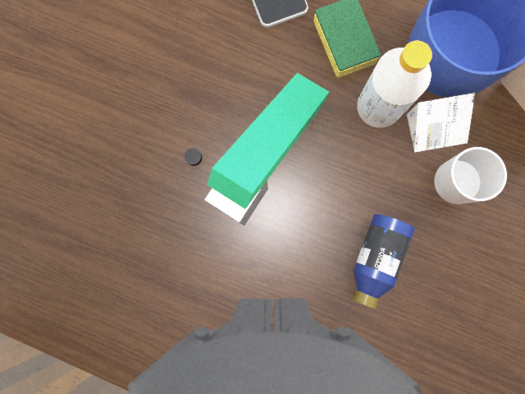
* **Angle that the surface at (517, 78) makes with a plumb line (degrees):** 0
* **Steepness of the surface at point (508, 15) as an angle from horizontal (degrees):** 88
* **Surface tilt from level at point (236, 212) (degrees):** 0
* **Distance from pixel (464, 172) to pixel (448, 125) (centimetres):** 6.8
